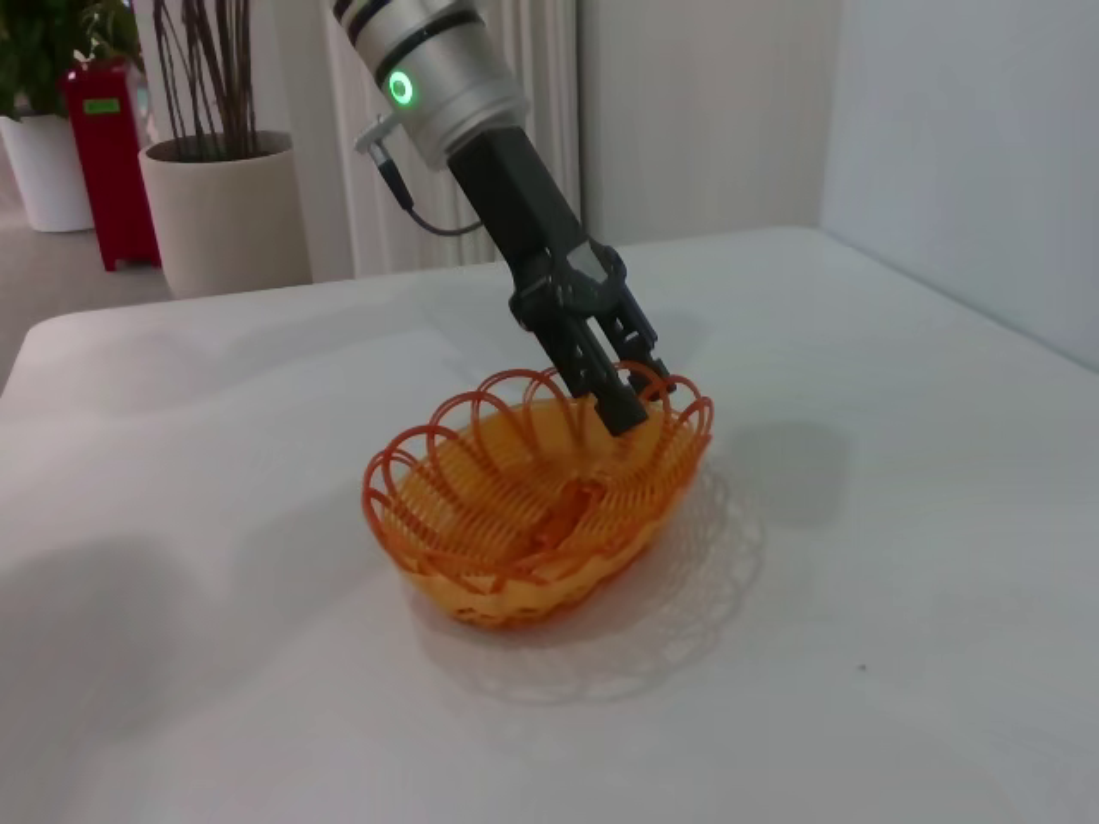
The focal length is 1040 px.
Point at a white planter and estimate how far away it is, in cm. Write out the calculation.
Position in the image: (40, 145)
Opposite edges: (33, 116), (60, 230)
Size in the image = √((60 - 33)² + (230 - 116)²) = 117 px
Physical size ≈ 33.8 cm
Distance = focal length · physical size / size in the image = 1040 · 33.8 / 117 = 300.4 cm
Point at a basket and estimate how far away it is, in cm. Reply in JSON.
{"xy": [517, 510], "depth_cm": 43.3}
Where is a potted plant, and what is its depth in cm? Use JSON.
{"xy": [218, 181], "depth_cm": 213.7}
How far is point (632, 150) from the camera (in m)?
1.551
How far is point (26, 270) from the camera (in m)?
2.933
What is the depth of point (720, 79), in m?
1.222
